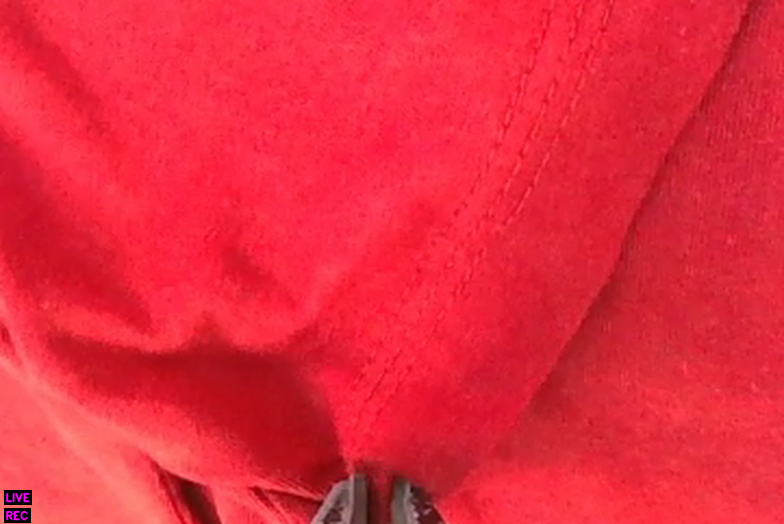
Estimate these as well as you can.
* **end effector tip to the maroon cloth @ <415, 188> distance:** 5.4 cm
